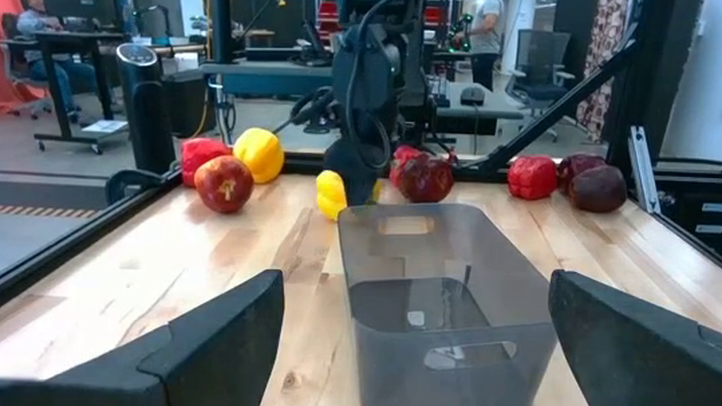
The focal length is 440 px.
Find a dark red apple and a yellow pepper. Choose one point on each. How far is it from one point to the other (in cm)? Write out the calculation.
Dark red apple: at (425, 173), depth ≈ 62.7 cm
Yellow pepper: at (259, 152), depth ≈ 69.0 cm
Gap across the image ≈ 26.1 cm
Depth gap = 69.0 − 62.7 = 6.3 cm
Distance = √(gap across the image² + depth gap²) = √(26.1² + 6.3²) = 26.8 cm
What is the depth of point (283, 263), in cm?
47.7
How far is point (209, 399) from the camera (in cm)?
6.9
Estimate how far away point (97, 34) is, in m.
3.884
